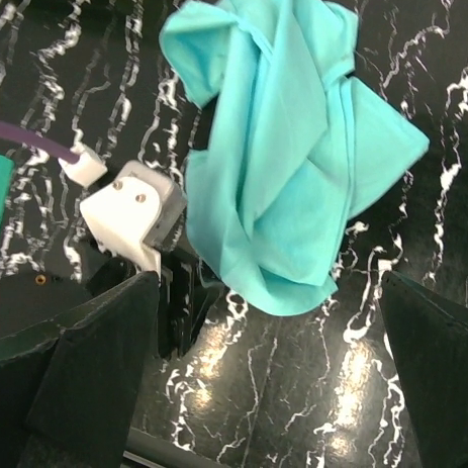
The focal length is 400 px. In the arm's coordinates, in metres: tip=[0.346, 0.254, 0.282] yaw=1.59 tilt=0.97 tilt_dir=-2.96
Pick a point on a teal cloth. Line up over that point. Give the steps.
Teal cloth: pixel (306, 149)
Going straight down, the gripper lands at: (331, 267)
Offset right in the picture ≈ -0.022 m
Offset up in the picture ≈ 0.121 m
Picture right, in the arm's axes = (cos(yaw), sin(yaw)) = (cos(1.59), sin(1.59)) = (-0.019, 1.000)
Picture up, in the arm's axes = (-sin(yaw), cos(yaw)) = (-1.000, -0.019)
Move = offset right × picture right + offset up × picture up = -0.022 × (-0.019, 1.000) + 0.121 × (-1.000, -0.019) = (-0.121, -0.024) m
Goal = tip + move = (0.346, 0.254) + (-0.121, -0.024) = (0.225, 0.230) m
Length of the move = √((-0.121)² + (-0.024)²) = 0.123 m
Lined up to begin with (within 0.02 m)? 0.123 ≥ 0.02, so no
